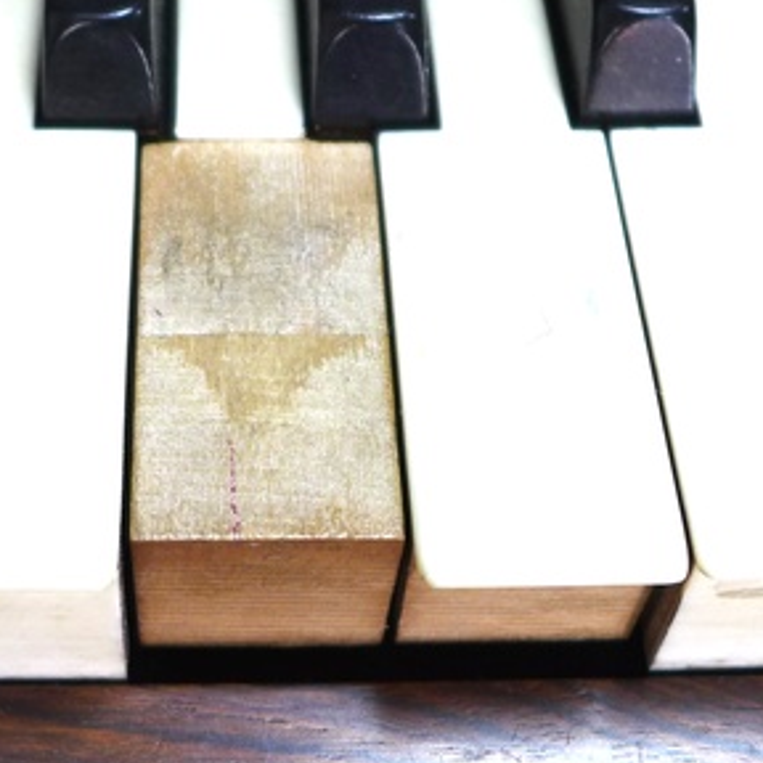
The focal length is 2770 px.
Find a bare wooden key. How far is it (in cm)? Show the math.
Pixel: (263, 396)
Endpoints: (258, 147), (268, 639)
Size in pixels = sqrt((268 - 258)^2 + (639 - 147)^2) = 492 px
Physical size: about 4.5 cm
Depth = focal length * physical size / size in pixels = 2770 * 4.5 / 492 = 25.3 cm
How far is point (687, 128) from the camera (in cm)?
28.1
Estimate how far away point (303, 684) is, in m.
0.259
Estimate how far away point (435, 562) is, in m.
0.245
